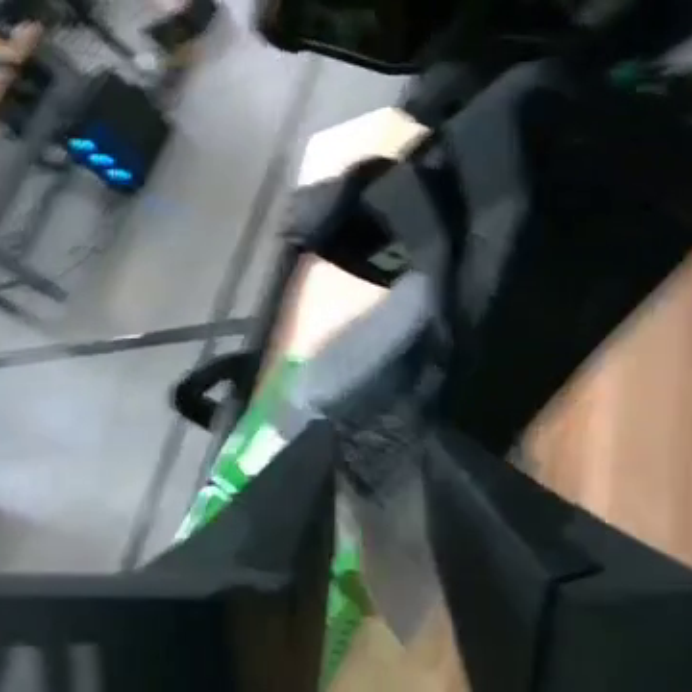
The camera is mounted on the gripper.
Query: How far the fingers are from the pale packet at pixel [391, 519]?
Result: Approx. 1.5 centimetres
